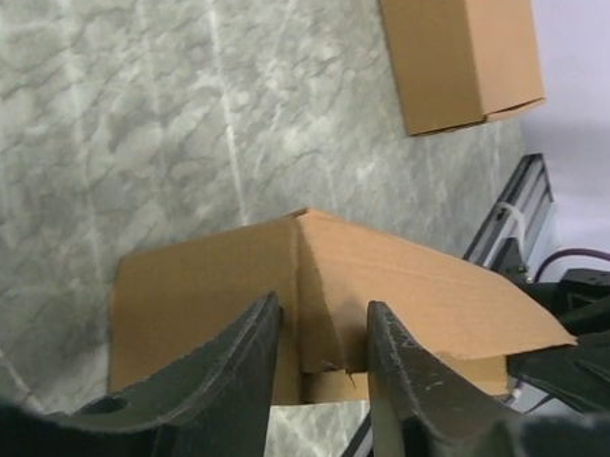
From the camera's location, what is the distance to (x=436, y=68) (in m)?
0.375

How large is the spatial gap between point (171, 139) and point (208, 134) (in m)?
0.022

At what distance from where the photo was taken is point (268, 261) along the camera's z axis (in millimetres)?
163

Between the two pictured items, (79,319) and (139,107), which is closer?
(79,319)

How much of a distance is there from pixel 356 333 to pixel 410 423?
0.080 m

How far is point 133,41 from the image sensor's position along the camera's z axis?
22.4 cm

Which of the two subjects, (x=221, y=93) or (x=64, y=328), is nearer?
(x=64, y=328)

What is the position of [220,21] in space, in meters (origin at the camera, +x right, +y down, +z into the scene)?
(-0.040, -0.099, 0.263)

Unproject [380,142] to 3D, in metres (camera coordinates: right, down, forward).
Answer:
(0.052, -0.059, 0.371)

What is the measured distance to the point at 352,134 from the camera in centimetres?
34.5

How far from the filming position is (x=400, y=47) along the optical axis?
0.384 m

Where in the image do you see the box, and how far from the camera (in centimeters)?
(385, 285), 16.8 centimeters

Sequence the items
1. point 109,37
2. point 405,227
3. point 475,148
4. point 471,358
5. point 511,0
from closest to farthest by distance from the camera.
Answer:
1. point 471,358
2. point 109,37
3. point 405,227
4. point 511,0
5. point 475,148

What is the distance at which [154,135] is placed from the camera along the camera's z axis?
22.8cm

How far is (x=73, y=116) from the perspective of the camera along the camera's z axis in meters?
0.201

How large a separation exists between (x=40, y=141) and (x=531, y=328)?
0.216 meters

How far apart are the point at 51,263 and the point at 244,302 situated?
0.074 meters

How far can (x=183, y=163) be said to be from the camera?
0.238 meters
